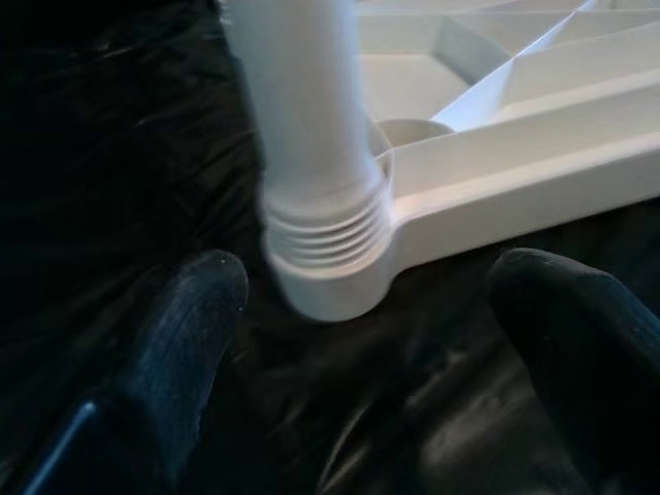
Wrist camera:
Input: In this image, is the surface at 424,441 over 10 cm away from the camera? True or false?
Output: True.
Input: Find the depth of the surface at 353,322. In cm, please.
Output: 17.4 cm.
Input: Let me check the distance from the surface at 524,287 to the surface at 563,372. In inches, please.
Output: 0.7 in.
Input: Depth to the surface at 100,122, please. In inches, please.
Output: 12.5 in.
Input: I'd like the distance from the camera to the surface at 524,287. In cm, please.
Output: 8.6 cm.
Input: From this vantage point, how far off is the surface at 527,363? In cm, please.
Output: 8.6 cm.
